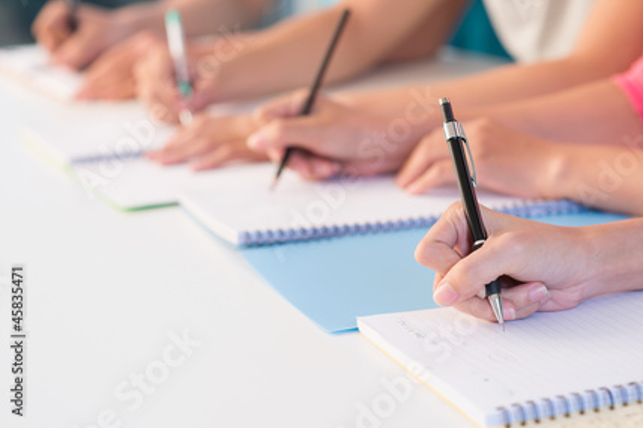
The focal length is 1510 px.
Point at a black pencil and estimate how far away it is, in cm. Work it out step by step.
Pixel: (314, 87)
Edge pixels: (272, 188), (347, 9)
Apparent span = sqrt((347 - 272)^2 + (188 - 9)^2) = 194 px
Physical span ≈ 15.7 cm
Distance = focal length * physical span / apparent span = 1510 * 15.7 / 194 = 122.2 cm
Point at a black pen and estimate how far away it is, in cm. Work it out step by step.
Pixel: (467, 194)
Edge pixels: (443, 98), (504, 329)
Apparent span = sqrt((504 - 443)^2 + (329 - 98)^2) = 239 px
Physical span ≈ 14.4 cm
Distance = focal length * physical span / apparent span = 1510 * 14.4 / 239 = 91.0 cm
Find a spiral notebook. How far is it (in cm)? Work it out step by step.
Pixel: (329, 206)
Edge pixels: (182, 206), (582, 206)
Apparent span = 582 - 182 = 400 px
Physical span ≈ 29.2 cm
Distance = focal length * physical span / apparent span = 1510 * 29.2 / 400 = 110.2 cm
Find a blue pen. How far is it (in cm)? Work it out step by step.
Pixel: (179, 59)
Edge pixels: (172, 11), (188, 123)
Apparent span = sqrt((188 - 172)^2 + (123 - 11)^2) = 113 px
Physical span ≈ 11.3 cm
Distance = focal length * physical span / apparent span = 1510 * 11.3 / 113 = 151.0 cm
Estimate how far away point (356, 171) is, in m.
1.196
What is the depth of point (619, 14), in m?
1.280
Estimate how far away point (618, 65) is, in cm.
129.1
